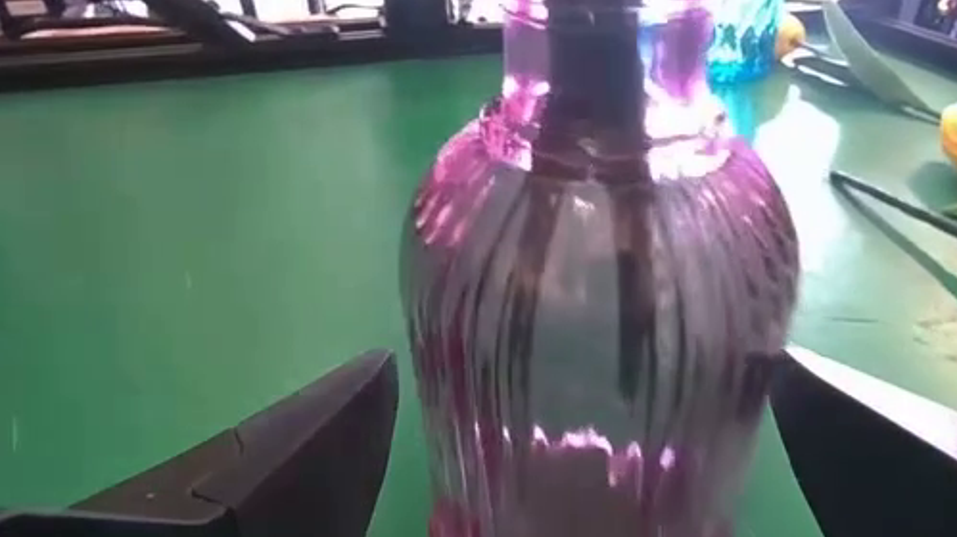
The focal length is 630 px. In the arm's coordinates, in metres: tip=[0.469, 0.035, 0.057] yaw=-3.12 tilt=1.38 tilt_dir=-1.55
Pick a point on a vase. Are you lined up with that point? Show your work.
Vase: at (591, 319)
Going straight down, the gripper lands at: (601, 381)
Error right in the picture ≈ -0.003 m
Error up in the picture ≈ -0.016 m, ignoring height (the point only appears above the landing spot because of the viewpoint)
Picture right, in the arm's axes = (cos(yaw), sin(yaw)) = (cos(-3.12), sin(-3.12)) = (-1.000, -0.022)
Picture up, in the arm's axes = (-sin(yaw), cos(yaw)) = (0.022, -1.000)
Move = error right · picture right + error up · picture up = -0.003 · (-1.000, -0.022) + (-0.016) · (0.022, -1.000) = (0.003, 0.016) m
Target = tip + move = (0.469, 0.035) + (0.003, 0.016) = (0.472, 0.051) m
Length of the move = √(0.003² + 0.016²) = 0.016 m
Lined up (within 0.02 m)? 0.016 < 0.02, so yes
